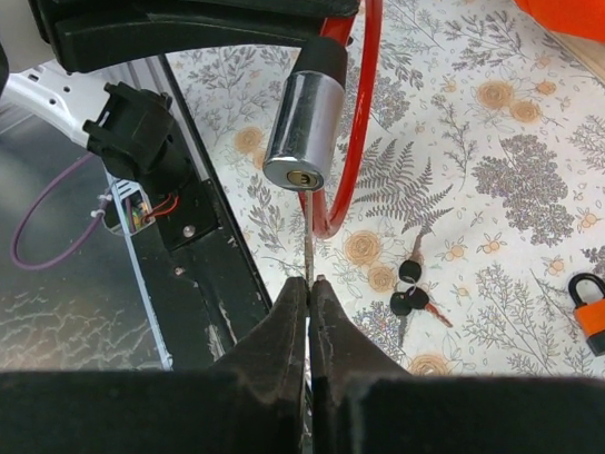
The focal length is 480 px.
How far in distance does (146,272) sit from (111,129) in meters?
0.177

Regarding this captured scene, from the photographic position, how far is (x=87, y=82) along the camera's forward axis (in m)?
0.487

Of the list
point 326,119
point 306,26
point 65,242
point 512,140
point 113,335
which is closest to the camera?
point 326,119

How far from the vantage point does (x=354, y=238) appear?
52.7cm

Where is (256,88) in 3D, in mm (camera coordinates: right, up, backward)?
(-62, 188, -654)

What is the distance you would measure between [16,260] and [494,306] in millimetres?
598

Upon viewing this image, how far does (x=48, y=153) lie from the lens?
0.713 metres

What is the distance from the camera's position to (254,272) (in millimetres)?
544

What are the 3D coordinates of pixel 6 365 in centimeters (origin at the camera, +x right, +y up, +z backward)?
(-35.7, -16.7, -58.2)

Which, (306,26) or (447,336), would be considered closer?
(306,26)

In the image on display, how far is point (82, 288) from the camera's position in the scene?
0.597 m

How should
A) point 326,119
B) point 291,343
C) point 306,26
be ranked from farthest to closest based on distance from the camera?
point 306,26 > point 326,119 > point 291,343

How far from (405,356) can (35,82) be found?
44.2cm

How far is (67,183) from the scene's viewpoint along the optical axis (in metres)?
0.678

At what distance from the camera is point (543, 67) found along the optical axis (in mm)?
547

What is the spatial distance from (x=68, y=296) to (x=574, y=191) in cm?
59.1

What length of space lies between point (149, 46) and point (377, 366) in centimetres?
18.6

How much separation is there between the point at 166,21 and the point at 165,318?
0.403m

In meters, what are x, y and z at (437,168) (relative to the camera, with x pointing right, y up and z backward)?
(0.151, 0.065, -0.533)

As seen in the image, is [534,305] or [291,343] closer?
[291,343]

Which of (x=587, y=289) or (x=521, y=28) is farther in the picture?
(x=521, y=28)

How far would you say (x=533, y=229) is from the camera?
18.78 inches

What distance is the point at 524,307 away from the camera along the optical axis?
17.76 inches
